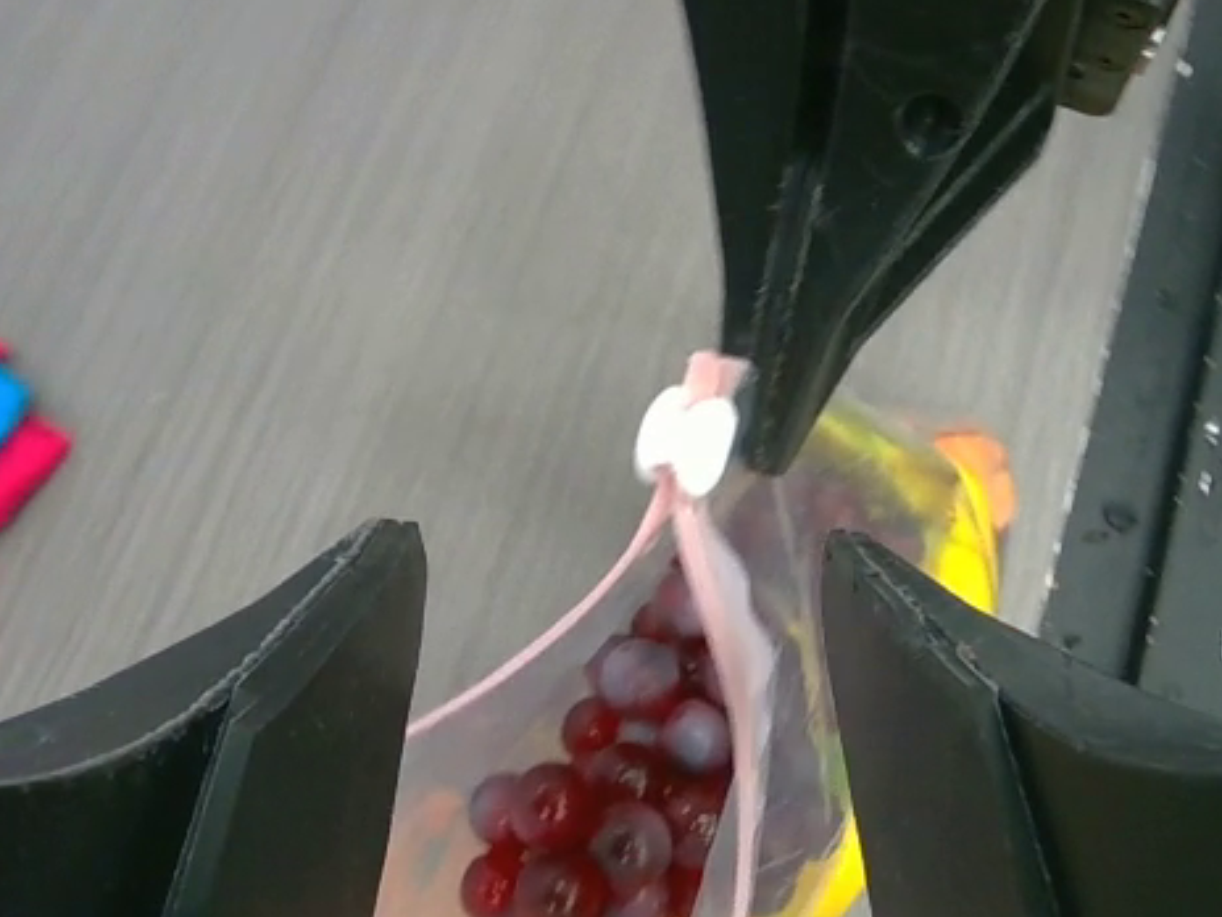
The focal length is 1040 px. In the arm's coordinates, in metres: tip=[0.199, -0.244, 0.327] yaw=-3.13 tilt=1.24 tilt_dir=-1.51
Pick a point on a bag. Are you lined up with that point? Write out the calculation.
Bag: pixel (625, 836)
Where the gripper would land, going straight down: (701, 661)
Gap right in the picture ≈ -0.019 m
Gap up in the picture ≈ -0.042 m
Picture right, in the arm's axes = (cos(yaw), sin(yaw)) = (cos(-3.13), sin(-3.13)) = (-1.000, -0.012)
Picture up, in the arm's axes = (-sin(yaw), cos(yaw)) = (0.012, -1.000)
Move = gap right × picture right + gap up × picture up = -0.019 × (-1.000, -0.012) + (-0.042) × (0.012, -1.000) = (0.018, 0.042) m
Target = tip + move = (0.199, -0.244) + (0.018, 0.042) = (0.217, -0.202) m
Distance to move = √(0.018² + 0.042²) = 0.046 m
Lined up (within 0.02 m)? 0.046 ≥ 0.02, so no
